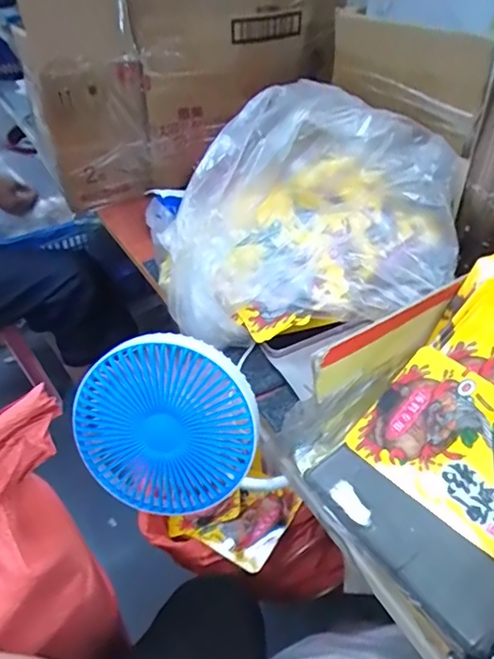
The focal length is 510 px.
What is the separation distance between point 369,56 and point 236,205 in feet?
1.016

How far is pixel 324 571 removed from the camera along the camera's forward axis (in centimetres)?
70.0

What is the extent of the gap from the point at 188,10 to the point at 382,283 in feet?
1.637

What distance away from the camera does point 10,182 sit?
105.4 centimetres

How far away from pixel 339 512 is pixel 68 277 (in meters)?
0.754

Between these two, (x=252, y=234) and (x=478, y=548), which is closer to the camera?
(x=478, y=548)

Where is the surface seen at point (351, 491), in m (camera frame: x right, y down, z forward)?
(0.087, 0.134, 0.422)

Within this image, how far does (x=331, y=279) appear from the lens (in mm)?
557

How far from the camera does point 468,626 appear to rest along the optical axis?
348 mm

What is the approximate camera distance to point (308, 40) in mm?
809

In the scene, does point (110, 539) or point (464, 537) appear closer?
point (464, 537)

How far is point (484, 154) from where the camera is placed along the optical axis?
53.7 centimetres

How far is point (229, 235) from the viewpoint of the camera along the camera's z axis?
54.7 centimetres

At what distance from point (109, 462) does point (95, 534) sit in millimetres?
764

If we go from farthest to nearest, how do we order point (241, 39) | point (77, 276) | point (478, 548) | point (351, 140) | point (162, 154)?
point (77, 276) > point (162, 154) > point (241, 39) > point (351, 140) > point (478, 548)

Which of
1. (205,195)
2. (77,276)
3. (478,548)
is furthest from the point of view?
(77,276)

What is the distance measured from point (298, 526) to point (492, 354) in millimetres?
342

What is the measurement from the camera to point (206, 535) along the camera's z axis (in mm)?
666

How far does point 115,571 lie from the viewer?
3.661 feet

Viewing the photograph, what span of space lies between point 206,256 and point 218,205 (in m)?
0.053

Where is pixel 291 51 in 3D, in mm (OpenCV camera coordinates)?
(71, -442, 812)

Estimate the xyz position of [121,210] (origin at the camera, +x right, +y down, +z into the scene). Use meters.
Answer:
(-0.213, -0.203, 0.871)

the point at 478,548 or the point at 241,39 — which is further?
the point at 241,39
